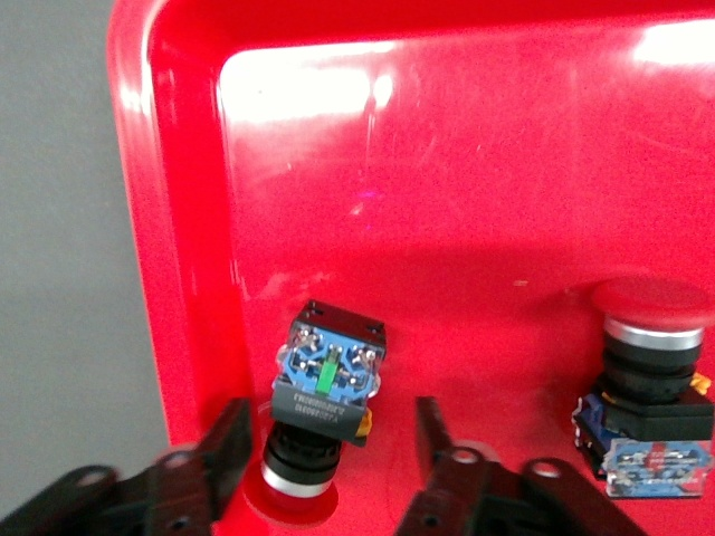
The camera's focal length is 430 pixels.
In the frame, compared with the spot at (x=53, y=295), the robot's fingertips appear lower.
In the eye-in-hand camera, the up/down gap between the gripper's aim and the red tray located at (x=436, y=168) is 10.1 cm up.
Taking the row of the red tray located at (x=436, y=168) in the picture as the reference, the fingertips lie below it.
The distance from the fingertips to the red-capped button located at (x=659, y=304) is 12.4 cm.
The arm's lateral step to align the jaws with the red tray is 3.8 cm right.
